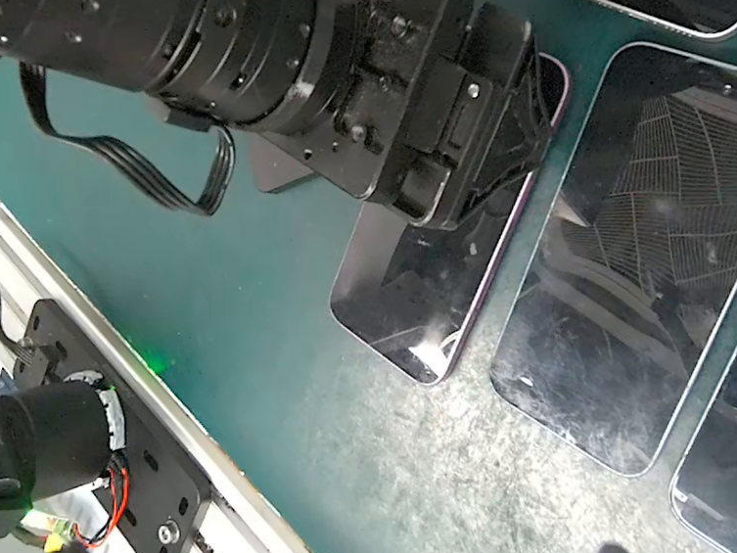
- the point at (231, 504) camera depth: 379 millimetres
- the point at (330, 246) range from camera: 341 millimetres
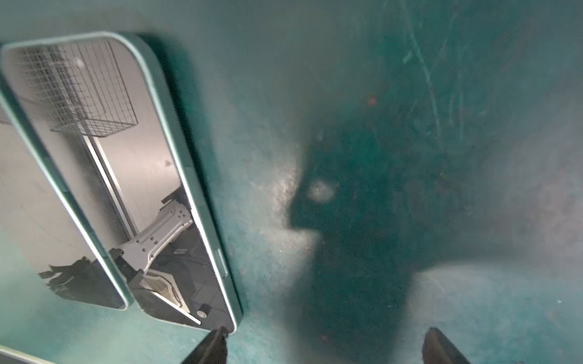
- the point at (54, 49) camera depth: 112 millimetres
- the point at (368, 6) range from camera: 76 millimetres
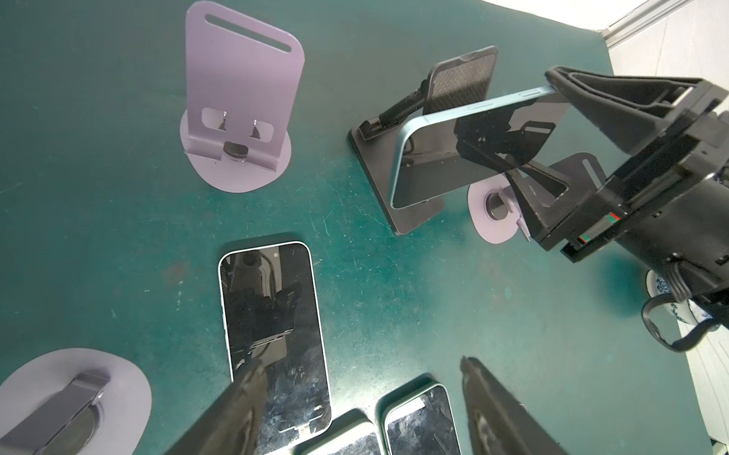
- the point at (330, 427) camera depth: 237 millimetres
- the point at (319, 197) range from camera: 258 millimetres
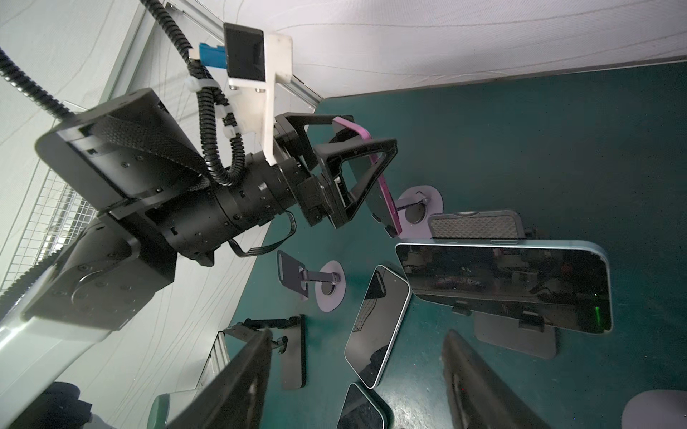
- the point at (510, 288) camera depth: 183 millimetres
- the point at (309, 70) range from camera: 594 millimetres
